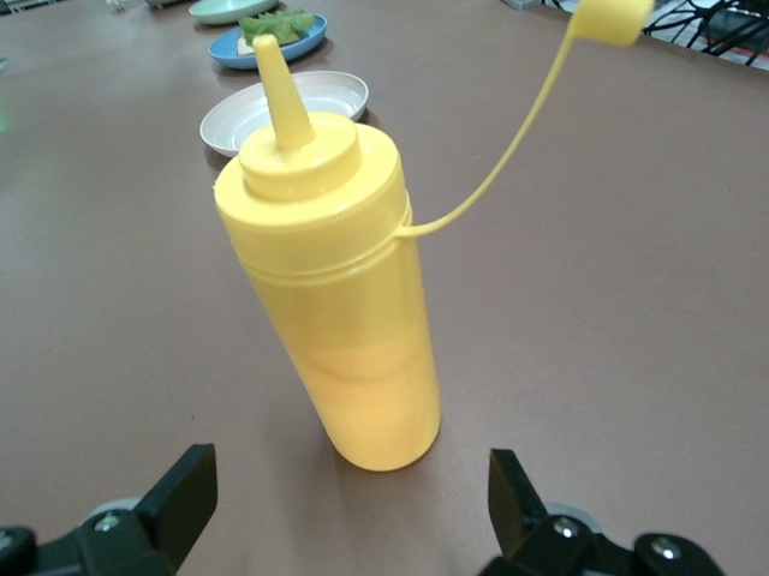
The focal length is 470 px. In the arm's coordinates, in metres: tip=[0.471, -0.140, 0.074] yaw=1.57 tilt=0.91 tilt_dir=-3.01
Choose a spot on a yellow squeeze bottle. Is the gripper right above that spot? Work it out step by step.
Yellow squeeze bottle: pixel (338, 301)
Spot straight below the gripper: (392, 531)
Offset right in the image ≈ 0.004 m
Offset up in the image ≈ 0.029 m
Image right, in the arm's axes = (cos(yaw), sin(yaw)) = (cos(1.57), sin(1.57)) = (0.001, 1.000)
Image up, in the arm's axes = (-sin(yaw), cos(yaw)) = (-1.000, 0.001)
Move = offset right × image right + offset up × image up = 0.004 × (0.001, 1.000) + 0.029 × (-1.000, 0.001) = (-0.029, 0.004) m
Goal = tip + move = (0.471, -0.140) + (-0.029, 0.004) = (0.442, -0.136) m
Length of the move = √((-0.029)² + 0.004²) = 0.029 m
Lined up (within 0.02 m)? 0.029 ≥ 0.02, so no
